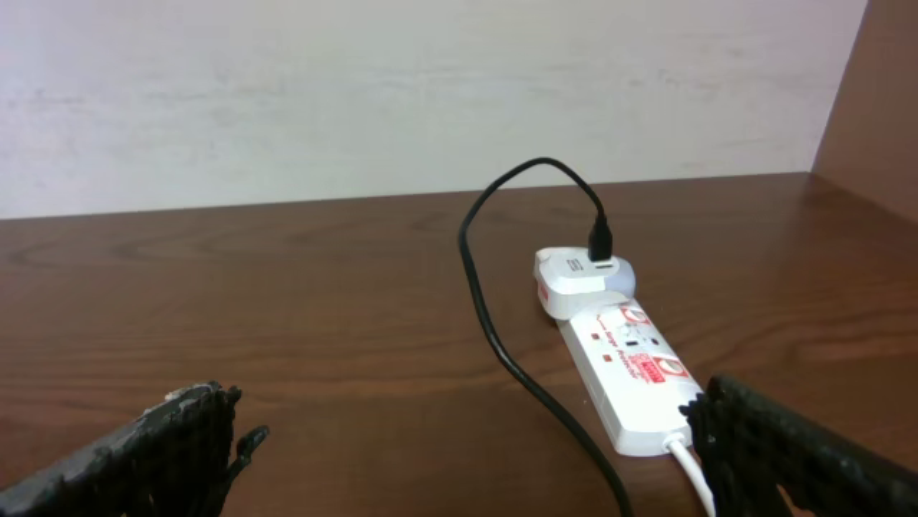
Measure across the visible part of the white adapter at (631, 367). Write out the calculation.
Real size ≈ 16.1 cm
Edge pixels: (572, 248), (672, 447)
Apparent size = √((672 − 572)² + (447 − 248)²) = 223 px
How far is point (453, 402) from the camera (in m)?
0.314
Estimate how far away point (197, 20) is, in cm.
49.9
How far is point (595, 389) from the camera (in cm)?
30.3
